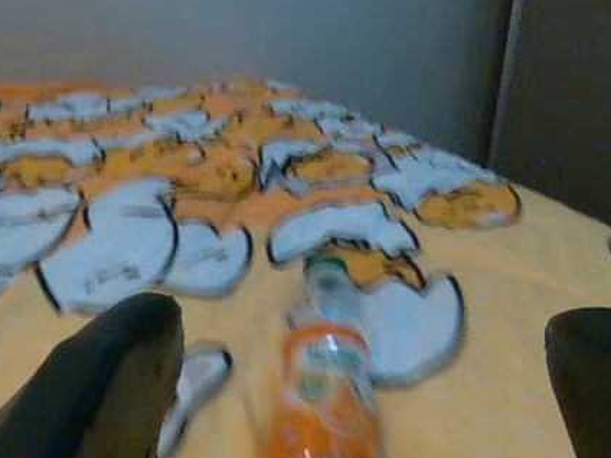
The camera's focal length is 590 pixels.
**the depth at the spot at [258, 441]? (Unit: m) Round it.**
Close to 0.29 m.

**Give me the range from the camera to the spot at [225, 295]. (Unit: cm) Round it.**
I'd estimate 42 cm.

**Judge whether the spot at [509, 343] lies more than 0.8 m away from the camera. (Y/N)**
N.

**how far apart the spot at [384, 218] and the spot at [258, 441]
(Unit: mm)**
Approximately 286 mm.

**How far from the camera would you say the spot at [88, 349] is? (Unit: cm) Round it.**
Roughly 8 cm from the viewpoint.

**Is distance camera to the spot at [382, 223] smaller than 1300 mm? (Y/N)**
Y.

